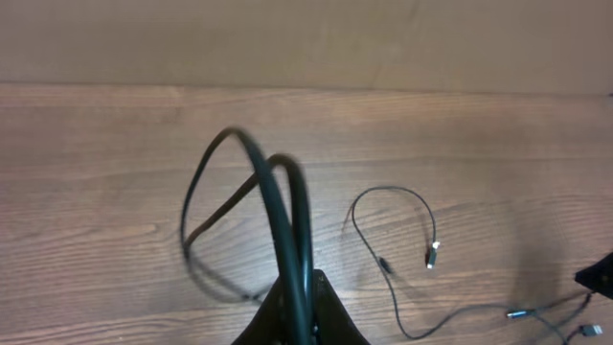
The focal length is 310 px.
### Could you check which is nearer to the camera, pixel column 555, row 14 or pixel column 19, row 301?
Pixel column 19, row 301.

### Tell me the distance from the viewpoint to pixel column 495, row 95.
716 mm.

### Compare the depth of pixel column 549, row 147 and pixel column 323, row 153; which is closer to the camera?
Pixel column 323, row 153.

